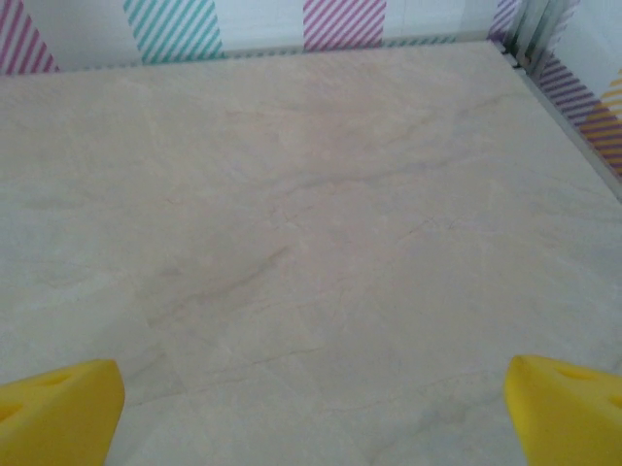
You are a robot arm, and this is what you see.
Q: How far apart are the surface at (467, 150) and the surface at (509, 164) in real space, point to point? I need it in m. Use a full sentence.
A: A straight line from the surface at (467, 150) to the surface at (509, 164) would be 0.033 m long.
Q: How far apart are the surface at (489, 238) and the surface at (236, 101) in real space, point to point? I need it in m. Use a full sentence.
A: A straight line from the surface at (489, 238) to the surface at (236, 101) would be 0.244 m long.
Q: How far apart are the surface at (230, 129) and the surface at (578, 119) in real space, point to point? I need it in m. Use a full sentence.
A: A straight line from the surface at (230, 129) to the surface at (578, 119) would be 0.340 m long.
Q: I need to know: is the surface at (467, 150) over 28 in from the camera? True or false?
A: False
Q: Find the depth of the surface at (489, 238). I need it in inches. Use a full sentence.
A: In camera coordinates, the surface at (489, 238) has a depth of 10.0 in.
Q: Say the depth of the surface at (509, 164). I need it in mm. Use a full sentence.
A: The camera sees the surface at (509, 164) at a depth of 296 mm.
